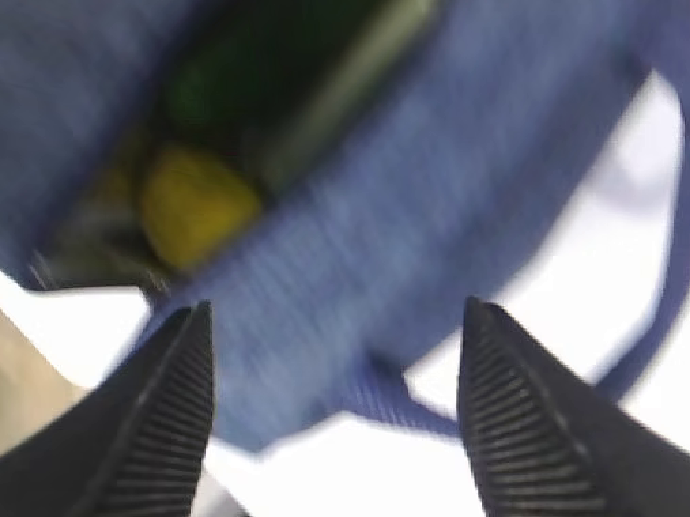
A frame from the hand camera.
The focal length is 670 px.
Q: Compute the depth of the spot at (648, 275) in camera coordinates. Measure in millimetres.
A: 318 millimetres
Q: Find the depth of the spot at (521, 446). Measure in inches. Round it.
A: 4 inches
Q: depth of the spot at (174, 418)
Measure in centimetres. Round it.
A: 10 centimetres
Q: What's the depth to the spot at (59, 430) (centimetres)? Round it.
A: 8 centimetres
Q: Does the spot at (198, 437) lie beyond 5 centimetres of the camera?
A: Yes
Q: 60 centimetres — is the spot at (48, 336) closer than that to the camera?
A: Yes
